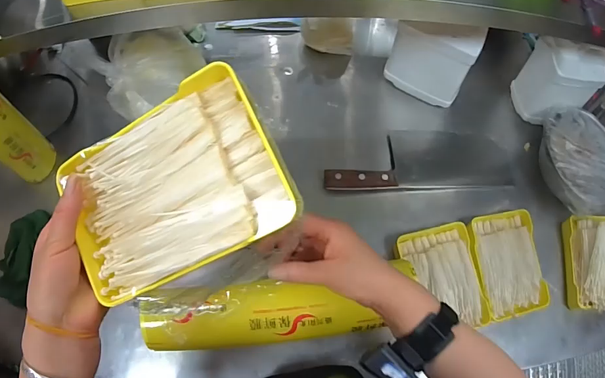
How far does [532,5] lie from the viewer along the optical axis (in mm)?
477

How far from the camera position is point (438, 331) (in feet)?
1.133

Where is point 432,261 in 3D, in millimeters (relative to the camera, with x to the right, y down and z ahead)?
(193, 106, 572)

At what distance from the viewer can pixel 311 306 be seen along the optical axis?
488mm

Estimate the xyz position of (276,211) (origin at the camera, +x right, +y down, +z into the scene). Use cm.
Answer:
(-1.7, 1.5, 26.0)

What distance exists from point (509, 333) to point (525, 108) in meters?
0.406

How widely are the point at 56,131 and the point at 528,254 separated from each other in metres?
0.922

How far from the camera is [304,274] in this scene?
0.375 m

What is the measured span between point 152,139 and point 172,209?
52 mm

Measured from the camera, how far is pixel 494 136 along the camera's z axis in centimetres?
70.3

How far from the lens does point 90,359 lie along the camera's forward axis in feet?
0.844

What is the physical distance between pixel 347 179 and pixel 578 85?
1.504 ft

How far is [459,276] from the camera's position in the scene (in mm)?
564

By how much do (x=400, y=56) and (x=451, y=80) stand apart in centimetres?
9.5

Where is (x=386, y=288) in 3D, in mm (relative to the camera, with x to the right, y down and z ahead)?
(80, 93, 368)

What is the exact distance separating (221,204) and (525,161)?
646 mm

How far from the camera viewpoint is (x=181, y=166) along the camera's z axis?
26.5 centimetres

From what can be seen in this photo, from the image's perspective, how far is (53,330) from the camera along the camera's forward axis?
0.772 feet
